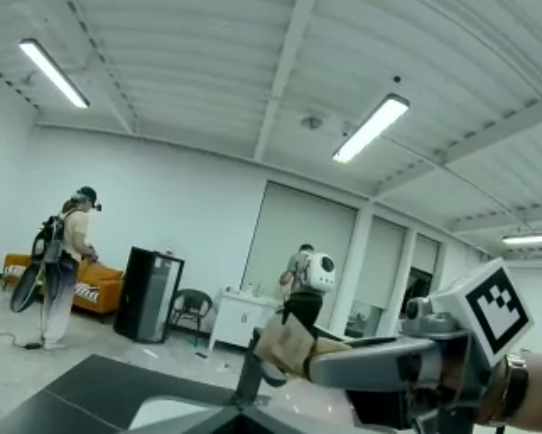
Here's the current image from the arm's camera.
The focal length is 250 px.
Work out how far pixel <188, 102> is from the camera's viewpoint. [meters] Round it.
About 3.0 m.
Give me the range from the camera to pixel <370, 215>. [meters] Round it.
It's 4.0 m away.
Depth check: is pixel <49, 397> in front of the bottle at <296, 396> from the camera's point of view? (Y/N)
N
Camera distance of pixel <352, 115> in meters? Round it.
Estimated at 2.6 m.
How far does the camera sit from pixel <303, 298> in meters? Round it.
Pixel <303, 298> sits about 2.7 m away.
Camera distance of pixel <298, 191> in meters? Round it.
About 4.0 m.
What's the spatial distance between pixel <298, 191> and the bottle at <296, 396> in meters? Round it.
3.9 m or so.
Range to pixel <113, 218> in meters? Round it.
It's about 3.4 m away.
